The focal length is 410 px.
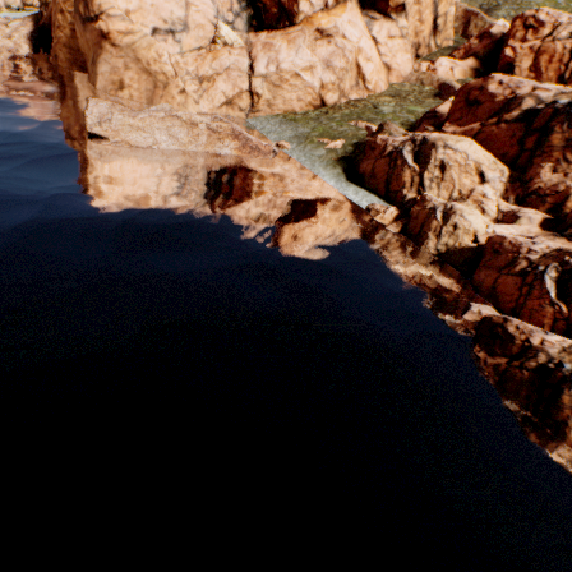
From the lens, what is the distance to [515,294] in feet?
56.3

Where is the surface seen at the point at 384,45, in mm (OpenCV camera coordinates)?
(10910, -26989, 46965)

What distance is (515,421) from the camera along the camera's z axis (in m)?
12.2

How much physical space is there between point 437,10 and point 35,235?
55590mm

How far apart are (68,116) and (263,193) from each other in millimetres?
15655

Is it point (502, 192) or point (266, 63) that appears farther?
point (266, 63)

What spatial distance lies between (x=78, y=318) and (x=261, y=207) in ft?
40.0

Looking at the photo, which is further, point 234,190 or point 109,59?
point 109,59

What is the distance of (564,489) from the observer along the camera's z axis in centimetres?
1047

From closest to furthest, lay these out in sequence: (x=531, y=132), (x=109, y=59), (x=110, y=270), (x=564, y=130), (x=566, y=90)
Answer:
1. (x=110, y=270)
2. (x=564, y=130)
3. (x=531, y=132)
4. (x=566, y=90)
5. (x=109, y=59)

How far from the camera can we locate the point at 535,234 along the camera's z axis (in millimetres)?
20287

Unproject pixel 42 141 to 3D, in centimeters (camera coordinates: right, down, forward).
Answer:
(-1383, -822, 2238)

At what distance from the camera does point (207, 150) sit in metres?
27.5

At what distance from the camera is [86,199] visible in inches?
689

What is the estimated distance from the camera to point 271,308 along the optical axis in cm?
1397

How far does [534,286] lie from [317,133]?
75.8ft

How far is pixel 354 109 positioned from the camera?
39269 millimetres

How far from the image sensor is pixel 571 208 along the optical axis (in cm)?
2048

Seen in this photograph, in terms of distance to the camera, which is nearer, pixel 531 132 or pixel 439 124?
pixel 531 132

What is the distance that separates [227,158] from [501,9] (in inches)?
2233

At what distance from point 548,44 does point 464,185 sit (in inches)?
1230

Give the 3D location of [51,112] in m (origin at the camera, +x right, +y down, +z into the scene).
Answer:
(-16.17, -11.91, 27.24)

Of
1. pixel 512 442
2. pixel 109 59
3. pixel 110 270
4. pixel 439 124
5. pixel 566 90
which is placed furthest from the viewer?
pixel 109 59
